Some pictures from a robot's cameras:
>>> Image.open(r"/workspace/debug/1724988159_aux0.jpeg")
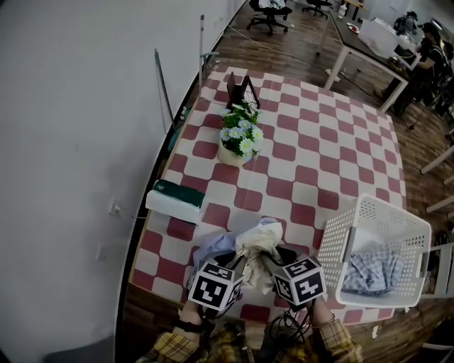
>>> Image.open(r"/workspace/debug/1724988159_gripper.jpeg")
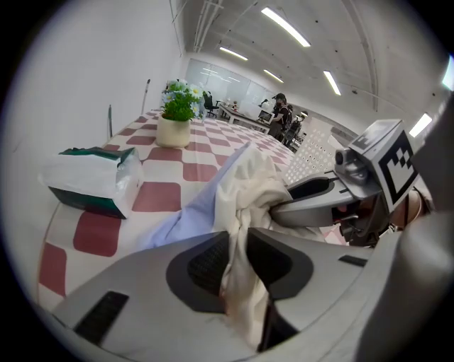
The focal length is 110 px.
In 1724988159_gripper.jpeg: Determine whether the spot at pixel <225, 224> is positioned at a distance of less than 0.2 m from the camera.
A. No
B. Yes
B.

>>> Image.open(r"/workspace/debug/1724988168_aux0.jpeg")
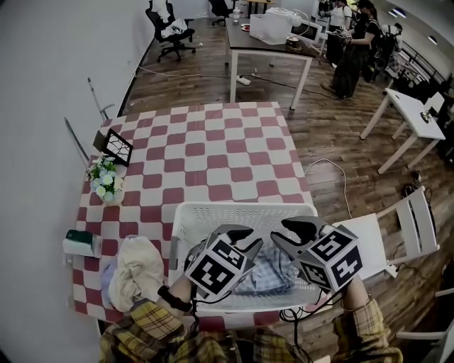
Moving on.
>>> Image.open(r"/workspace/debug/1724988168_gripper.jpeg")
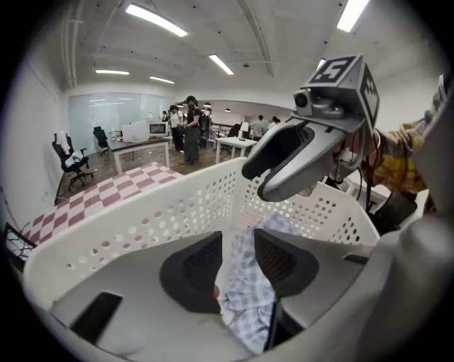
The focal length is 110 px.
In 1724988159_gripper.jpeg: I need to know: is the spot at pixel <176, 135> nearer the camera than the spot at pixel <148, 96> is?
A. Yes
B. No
A.

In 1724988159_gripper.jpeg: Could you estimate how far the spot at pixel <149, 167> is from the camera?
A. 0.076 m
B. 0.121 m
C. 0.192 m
C.

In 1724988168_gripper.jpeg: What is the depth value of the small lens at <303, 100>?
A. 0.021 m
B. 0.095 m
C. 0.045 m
B.

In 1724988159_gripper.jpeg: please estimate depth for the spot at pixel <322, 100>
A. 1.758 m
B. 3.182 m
B.

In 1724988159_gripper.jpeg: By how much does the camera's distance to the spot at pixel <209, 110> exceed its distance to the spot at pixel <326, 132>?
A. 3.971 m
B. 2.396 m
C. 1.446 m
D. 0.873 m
A.

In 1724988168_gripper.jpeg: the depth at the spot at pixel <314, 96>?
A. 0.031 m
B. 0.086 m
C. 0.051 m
B.

